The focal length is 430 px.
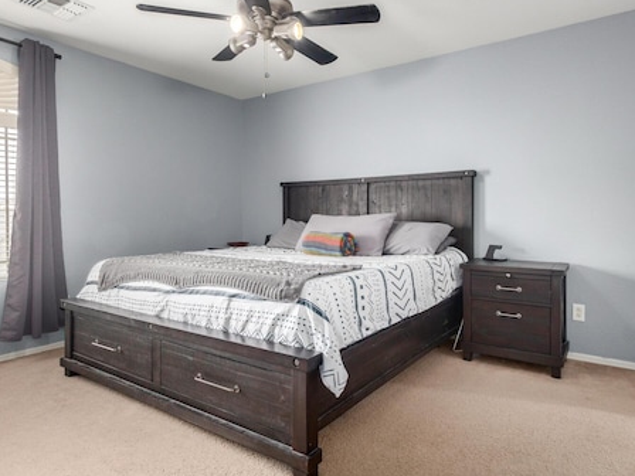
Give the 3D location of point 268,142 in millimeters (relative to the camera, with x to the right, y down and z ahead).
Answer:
(-568, -1124, 4973)

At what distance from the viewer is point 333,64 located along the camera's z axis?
3.96 m

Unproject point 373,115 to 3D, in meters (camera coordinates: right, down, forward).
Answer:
(0.55, -1.20, 4.12)

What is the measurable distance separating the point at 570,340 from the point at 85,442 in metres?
3.17

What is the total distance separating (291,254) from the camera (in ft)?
11.7

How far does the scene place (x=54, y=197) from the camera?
11.3 feet

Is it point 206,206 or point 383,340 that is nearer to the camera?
point 383,340

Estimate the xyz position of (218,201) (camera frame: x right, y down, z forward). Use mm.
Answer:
(-1130, -424, 4951)

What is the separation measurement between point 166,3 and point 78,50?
1.30 m

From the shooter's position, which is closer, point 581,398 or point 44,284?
point 581,398

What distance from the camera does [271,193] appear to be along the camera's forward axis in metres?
4.98

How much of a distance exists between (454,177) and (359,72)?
4.78ft

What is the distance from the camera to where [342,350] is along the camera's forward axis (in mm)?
2115

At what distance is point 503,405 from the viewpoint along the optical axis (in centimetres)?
241

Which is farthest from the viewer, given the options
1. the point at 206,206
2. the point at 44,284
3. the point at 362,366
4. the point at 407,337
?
the point at 206,206

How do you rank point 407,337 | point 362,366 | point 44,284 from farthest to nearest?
point 44,284 → point 407,337 → point 362,366

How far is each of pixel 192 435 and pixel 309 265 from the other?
109 cm

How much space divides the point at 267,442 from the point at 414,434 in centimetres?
73

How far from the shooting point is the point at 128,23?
3.12 metres

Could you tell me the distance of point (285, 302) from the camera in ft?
6.51

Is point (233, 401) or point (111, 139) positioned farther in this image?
point (111, 139)

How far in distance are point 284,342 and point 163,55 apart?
9.92 feet

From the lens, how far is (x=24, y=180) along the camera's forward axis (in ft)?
10.6
